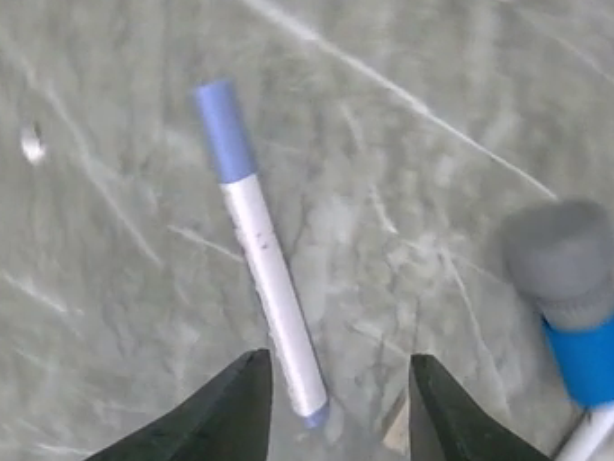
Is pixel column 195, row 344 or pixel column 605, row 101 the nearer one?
Pixel column 605, row 101.
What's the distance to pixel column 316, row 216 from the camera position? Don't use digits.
Twenty-four centimetres.
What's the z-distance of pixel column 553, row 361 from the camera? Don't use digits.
Twenty-five centimetres.
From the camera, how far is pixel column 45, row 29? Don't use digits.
Twenty-three centimetres.
